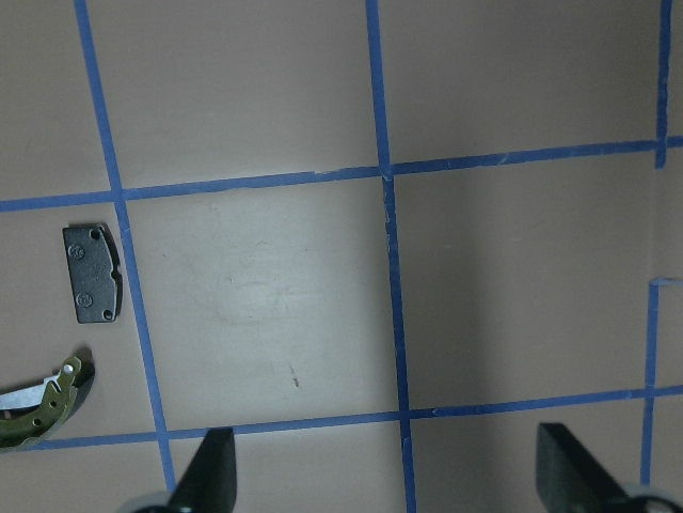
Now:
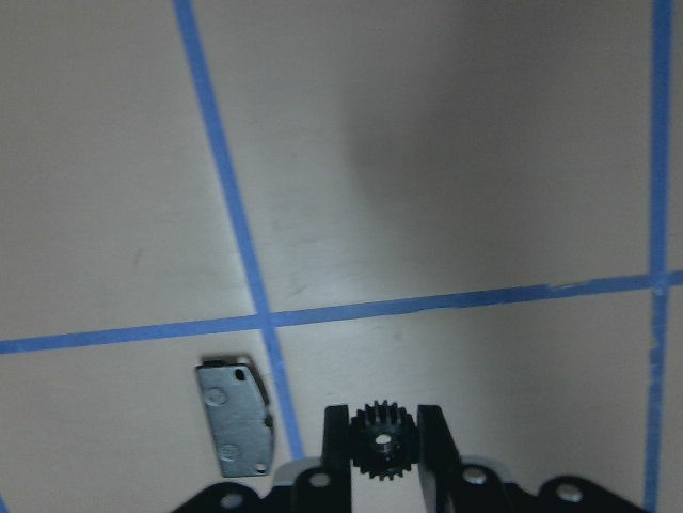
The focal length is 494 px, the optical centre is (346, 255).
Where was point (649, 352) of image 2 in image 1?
[385, 224]
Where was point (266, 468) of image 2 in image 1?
[112, 315]
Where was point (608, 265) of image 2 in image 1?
[351, 158]
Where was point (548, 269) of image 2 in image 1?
[310, 160]
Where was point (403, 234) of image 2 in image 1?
[210, 132]
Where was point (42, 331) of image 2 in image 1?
out of view
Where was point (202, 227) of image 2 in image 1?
[74, 123]
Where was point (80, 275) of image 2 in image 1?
out of view
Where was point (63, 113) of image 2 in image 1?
out of view
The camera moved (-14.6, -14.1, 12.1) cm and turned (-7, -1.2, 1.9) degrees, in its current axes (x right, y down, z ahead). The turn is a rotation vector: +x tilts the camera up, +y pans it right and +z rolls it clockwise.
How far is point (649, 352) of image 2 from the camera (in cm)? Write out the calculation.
Same point in image 1: (385, 224)
Lens distortion: small
With the camera's turn undone = (385, 224) rotated by (7, 1.2, -1.9) degrees = (394, 161)
Parallax in x = 394 - 649 = -255 px
Pixels from centre = 394 - 346 = 48 px
Depth = (focal length · move right - pixels from centre · move ahead) / parallax = (494 · (-14.6) - 48 · 12.1) / (-255) = (-7212.4 - 580.8) / (-255) = -7793.2 / (-255) = 30.6 cm
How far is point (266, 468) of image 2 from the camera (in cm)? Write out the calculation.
Same point in image 1: (112, 315)
Lens distortion: small
With the camera's turn undone = (112, 315) rotated by (7, 1.2, -1.9) degrees = (127, 261)
Parallax in y = 261 - 468 = -207 px
Pixels from centre = 261 - 255 = 6 px
Depth = (focal length · move down - pixels from centre · move ahead) / parallax = (494 · (-14.1) - 6 · 12.1) / (-207) = (-6965.4 - 72.6) / (-207) = -7038 / (-207) = 34.0 cm
